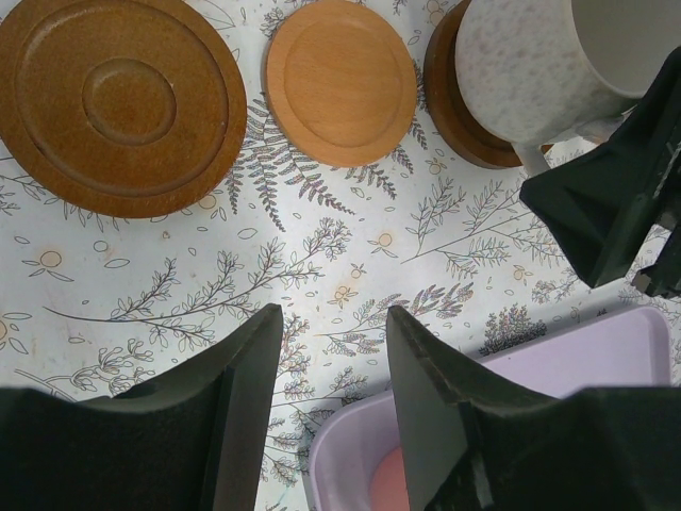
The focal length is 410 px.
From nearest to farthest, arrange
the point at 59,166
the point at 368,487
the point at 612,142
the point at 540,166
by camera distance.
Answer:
the point at 612,142 < the point at 59,166 < the point at 540,166 < the point at 368,487

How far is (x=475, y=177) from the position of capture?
0.27 metres

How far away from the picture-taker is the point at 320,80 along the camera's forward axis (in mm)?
225

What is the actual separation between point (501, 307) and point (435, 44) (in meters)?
0.18

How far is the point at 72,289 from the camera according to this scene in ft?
0.66

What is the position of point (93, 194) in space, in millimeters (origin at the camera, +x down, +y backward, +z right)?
(-31, -191, -116)

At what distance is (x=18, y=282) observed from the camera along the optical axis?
194mm

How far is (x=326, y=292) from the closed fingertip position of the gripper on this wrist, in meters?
0.10

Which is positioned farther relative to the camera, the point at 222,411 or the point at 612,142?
the point at 612,142

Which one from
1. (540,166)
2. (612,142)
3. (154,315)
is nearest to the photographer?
(612,142)

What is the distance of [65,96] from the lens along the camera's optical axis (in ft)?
0.61

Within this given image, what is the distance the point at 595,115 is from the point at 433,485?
0.612ft

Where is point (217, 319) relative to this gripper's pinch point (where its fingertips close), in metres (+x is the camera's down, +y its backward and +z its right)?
(0.013, -0.077, -0.065)

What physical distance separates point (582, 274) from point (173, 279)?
8.01 inches

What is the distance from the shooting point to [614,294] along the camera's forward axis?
0.33 m

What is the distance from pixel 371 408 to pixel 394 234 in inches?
4.31

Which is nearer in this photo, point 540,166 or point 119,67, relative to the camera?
point 119,67

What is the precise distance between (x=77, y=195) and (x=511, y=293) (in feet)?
0.88

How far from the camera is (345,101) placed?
0.758 ft

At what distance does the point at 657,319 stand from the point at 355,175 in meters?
0.28

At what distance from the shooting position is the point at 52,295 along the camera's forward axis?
0.20m

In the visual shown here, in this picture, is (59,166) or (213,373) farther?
(59,166)

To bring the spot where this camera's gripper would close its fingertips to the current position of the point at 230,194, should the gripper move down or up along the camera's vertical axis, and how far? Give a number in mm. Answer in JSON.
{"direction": "up", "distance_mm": 55}

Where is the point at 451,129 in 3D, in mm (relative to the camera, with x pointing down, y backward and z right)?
(-80, -251, 66)

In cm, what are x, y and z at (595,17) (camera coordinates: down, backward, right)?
(-13.2, -22.1, 13.6)

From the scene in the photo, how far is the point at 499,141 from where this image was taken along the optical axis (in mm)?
260

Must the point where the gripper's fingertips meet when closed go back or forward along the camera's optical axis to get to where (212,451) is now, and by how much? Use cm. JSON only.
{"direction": "back", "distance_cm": 7.6}
